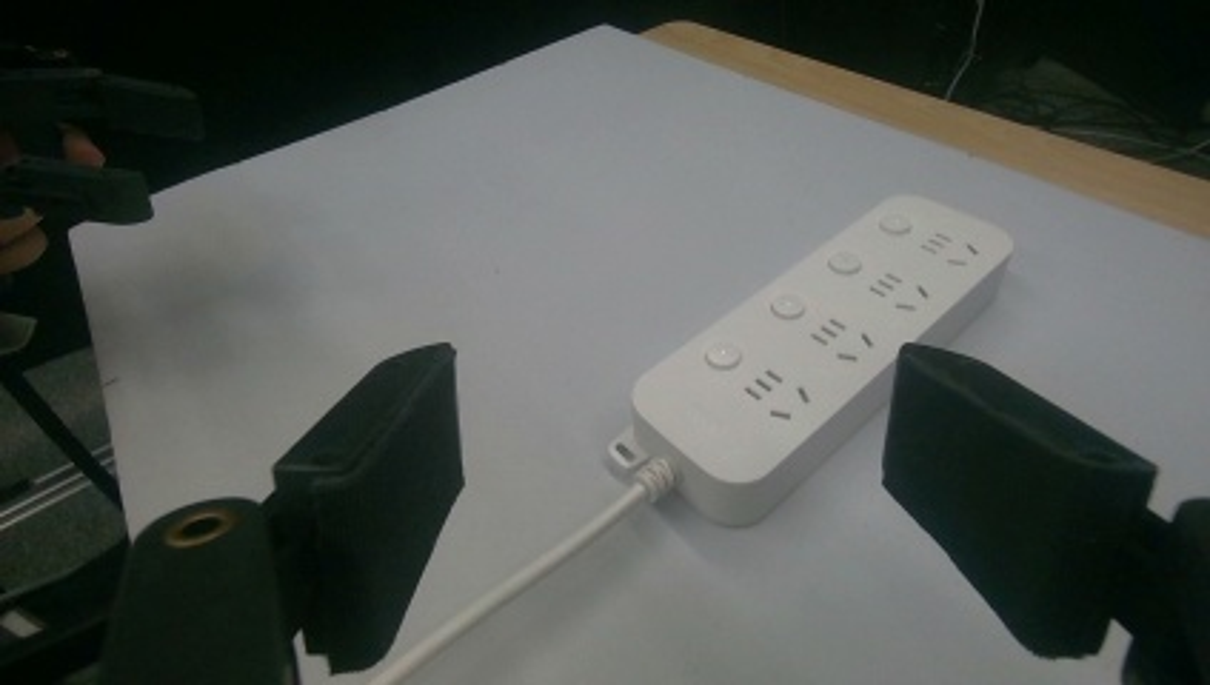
How far is the power strip from where the picture was taken, in cm? A rough figure will do. Return JSON.
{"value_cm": 25}
How far away does the round white button at <723, 355> sit from the point where this was shot, in cm? A rough figure will do. Return JSON.
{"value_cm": 26}
Would a ruler show the power strip as wider than 10 cm? Return JSON.
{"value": false}
